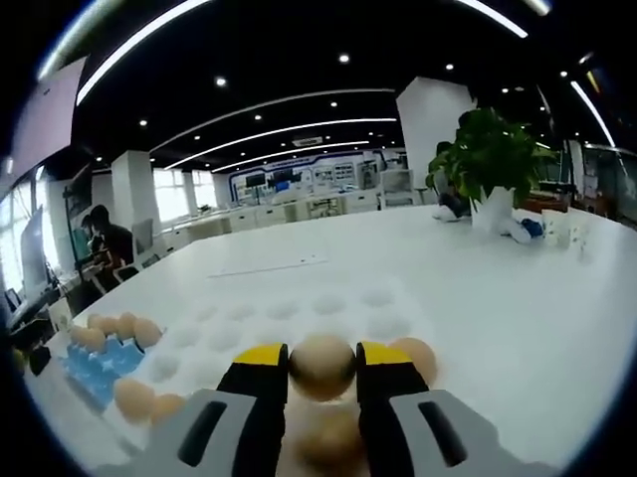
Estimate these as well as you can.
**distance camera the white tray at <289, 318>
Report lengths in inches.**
8.4 in.

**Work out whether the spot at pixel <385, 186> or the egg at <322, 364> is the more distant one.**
The spot at pixel <385, 186>.

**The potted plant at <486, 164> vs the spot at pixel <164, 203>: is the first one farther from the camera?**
No.

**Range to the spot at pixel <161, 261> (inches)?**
27.6 in.

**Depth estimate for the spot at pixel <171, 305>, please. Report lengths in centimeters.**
32.5 cm.

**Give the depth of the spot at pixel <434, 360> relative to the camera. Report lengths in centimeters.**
11.1 cm.

